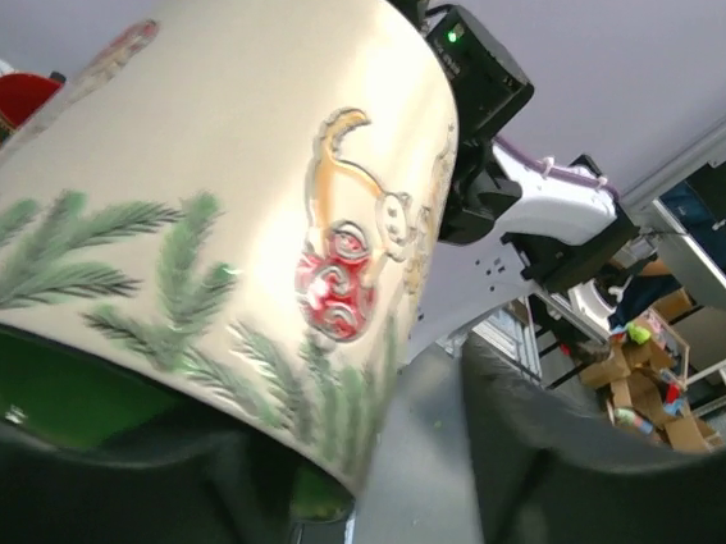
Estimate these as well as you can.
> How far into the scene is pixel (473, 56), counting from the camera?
Close to 27.2 cm.
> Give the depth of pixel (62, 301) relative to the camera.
Pixel (62, 301) sits about 8.4 cm away.
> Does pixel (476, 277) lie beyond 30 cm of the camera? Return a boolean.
true
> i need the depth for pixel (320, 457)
Roughly 9.5 cm from the viewpoint.
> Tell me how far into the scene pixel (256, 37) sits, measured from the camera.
About 12.3 cm.
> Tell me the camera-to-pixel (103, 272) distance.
I'd estimate 8.7 cm.
